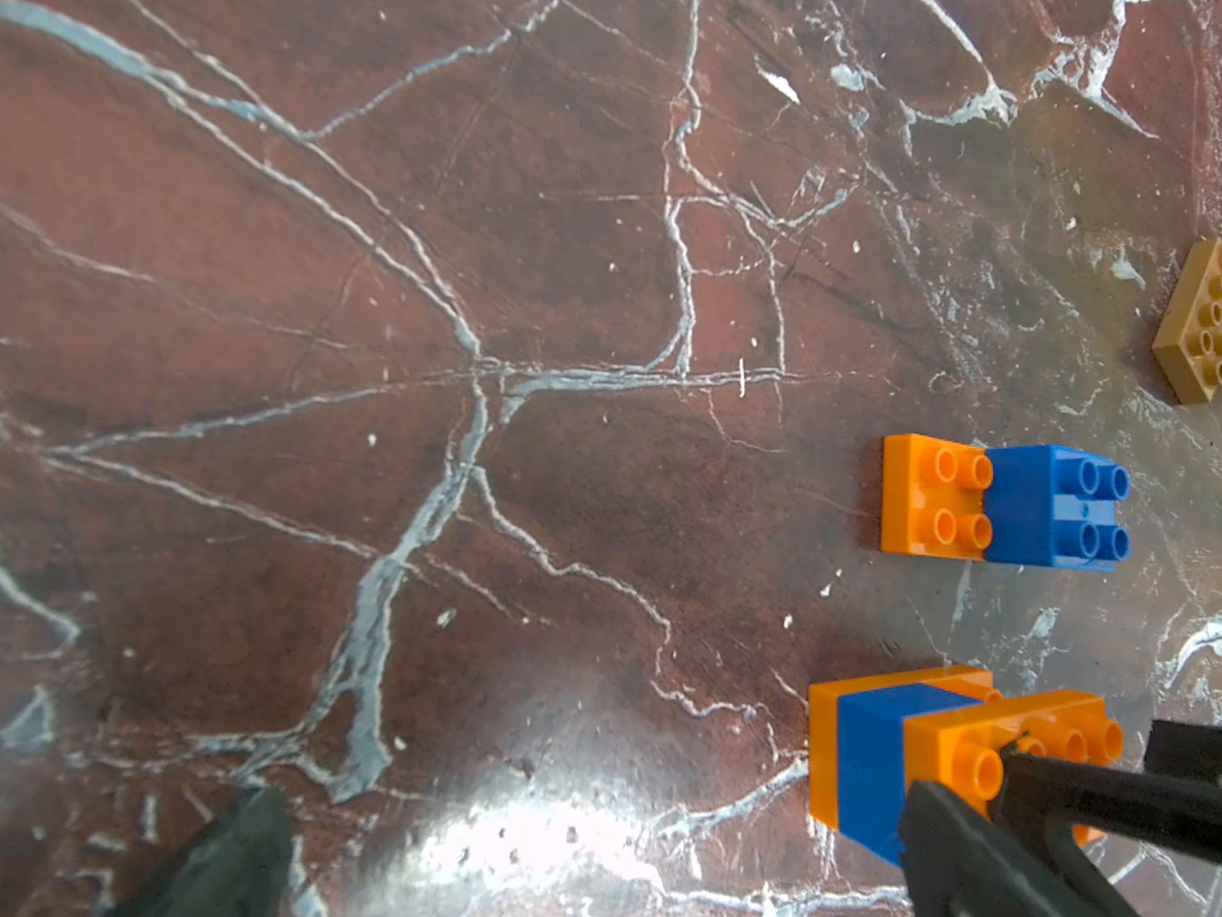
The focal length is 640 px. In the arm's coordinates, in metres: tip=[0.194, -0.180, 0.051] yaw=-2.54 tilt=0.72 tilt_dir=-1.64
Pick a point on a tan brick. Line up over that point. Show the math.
Tan brick: at (1207, 323)
Spot straight below the gripper: (495, 727)
Error right in the picture ≈ 0.297 m
Error up in the picture ≈ 0.111 m
Picture right, in the arm's axes = (cos(yaw), sin(yaw)) = (cos(-2.54), sin(-2.54)) = (-0.824, -0.566)
Picture up, in the arm's axes = (-sin(yaw), cos(yaw)) = (0.566, -0.824)
Move = error right × picture right + error up × picture up = 0.297 × (-0.824, -0.566) + 0.111 × (0.566, -0.824) = (-0.182, -0.260) m
Target = tip + move = (0.194, -0.180) + (-0.182, -0.260) = (0.012, -0.440) m
Distance to move = √((-0.182)² + (-0.260)²) = 0.317 m
Already lined up (within 0.02 m)? 0.317 ≥ 0.02, so no
